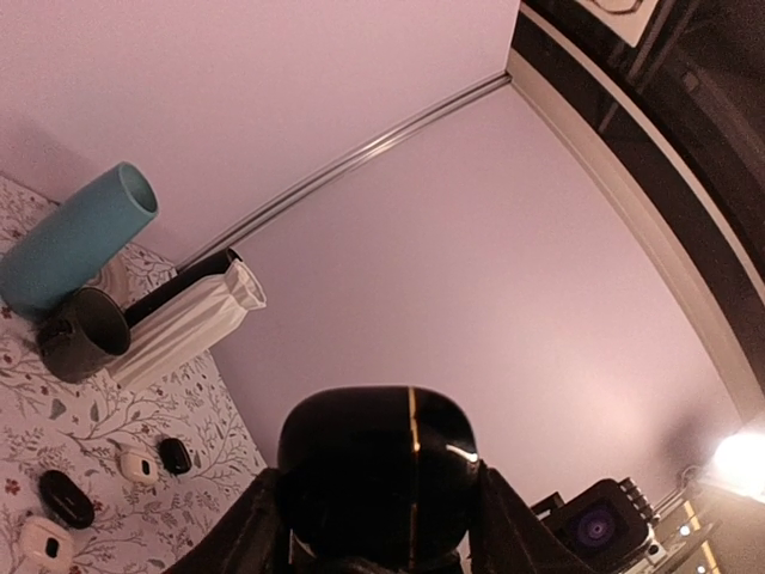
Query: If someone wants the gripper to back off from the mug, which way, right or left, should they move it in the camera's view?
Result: right
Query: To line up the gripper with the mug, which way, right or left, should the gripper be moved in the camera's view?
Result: left
